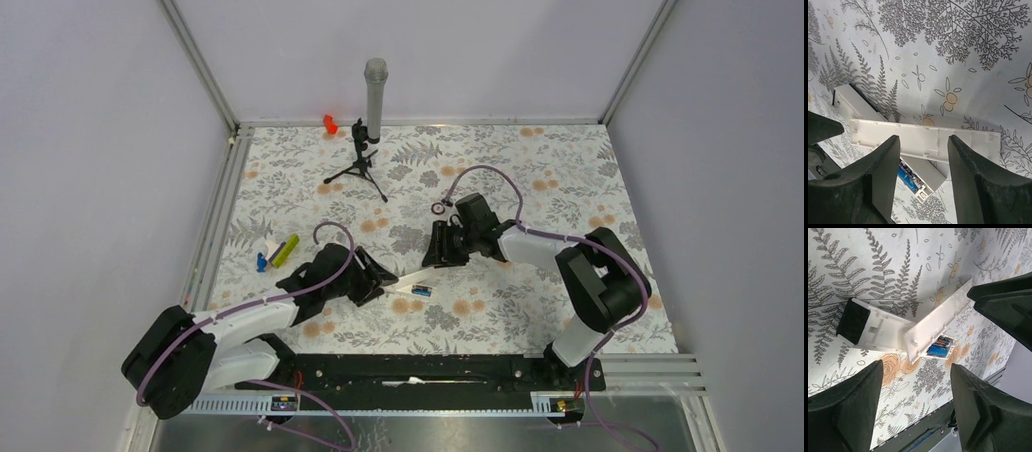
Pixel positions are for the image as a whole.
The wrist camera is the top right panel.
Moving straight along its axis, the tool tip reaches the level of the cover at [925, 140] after 13mm.
